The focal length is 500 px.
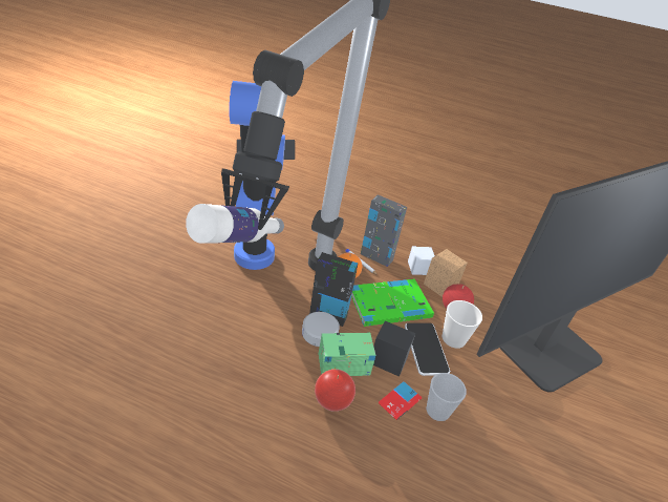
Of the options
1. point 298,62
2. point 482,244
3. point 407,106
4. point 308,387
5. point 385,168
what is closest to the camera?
point 298,62

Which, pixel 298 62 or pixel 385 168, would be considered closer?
pixel 298 62

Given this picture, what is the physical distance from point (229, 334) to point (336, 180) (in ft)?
1.438

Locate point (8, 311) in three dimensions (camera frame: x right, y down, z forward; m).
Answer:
(-0.727, 0.135, 1.121)

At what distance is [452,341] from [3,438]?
3.052ft

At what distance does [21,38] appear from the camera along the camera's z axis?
235.9cm

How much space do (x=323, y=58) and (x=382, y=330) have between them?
1.990 meters

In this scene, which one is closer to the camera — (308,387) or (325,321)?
(308,387)

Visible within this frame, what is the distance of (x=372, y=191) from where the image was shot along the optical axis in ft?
5.594

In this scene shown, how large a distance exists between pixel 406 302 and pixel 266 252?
389 millimetres

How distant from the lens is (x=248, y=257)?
4.297ft

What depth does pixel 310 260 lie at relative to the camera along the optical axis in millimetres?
1344

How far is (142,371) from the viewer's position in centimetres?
104.6

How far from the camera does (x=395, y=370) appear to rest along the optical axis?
1.111 metres

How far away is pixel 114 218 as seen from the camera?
1.418m

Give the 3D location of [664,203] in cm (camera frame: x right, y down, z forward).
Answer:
(66.3, -9.6, 100.8)

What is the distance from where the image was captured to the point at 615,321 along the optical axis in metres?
1.351
